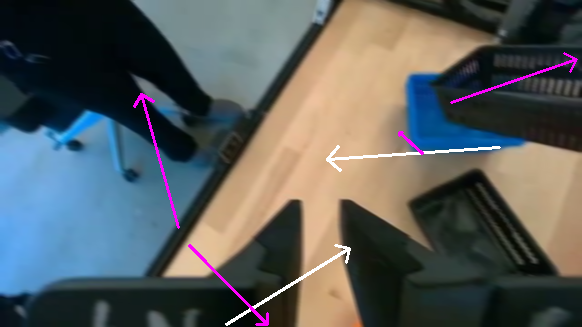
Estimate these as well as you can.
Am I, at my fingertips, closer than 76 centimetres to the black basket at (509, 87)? Yes.
